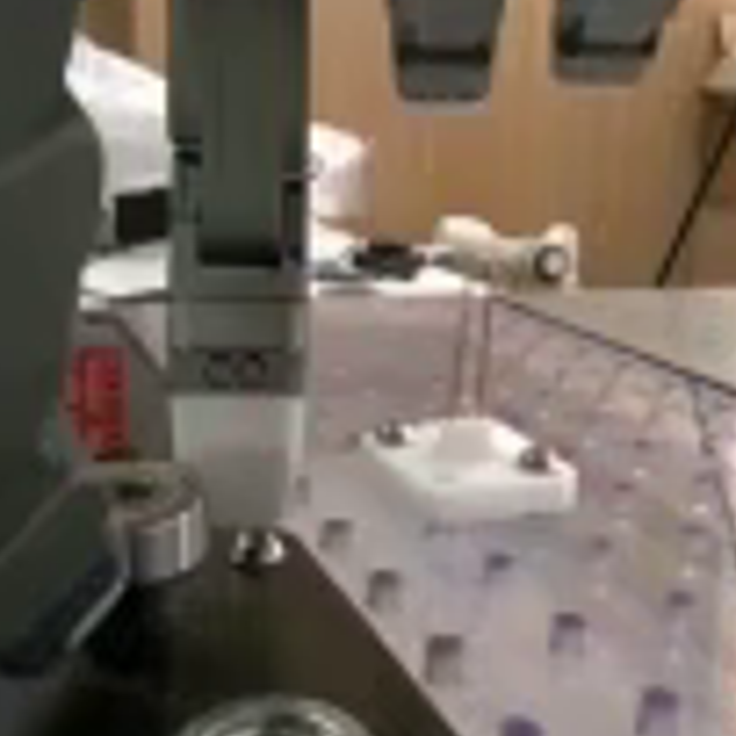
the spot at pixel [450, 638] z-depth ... 164 mm
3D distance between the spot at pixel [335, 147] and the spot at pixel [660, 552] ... 1033 mm
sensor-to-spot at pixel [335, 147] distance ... 1203 mm
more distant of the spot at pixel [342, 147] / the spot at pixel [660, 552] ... the spot at pixel [342, 147]
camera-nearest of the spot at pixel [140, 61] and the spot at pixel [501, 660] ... the spot at pixel [501, 660]
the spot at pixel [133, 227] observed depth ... 1019 mm
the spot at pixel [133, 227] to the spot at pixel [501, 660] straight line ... 910 mm
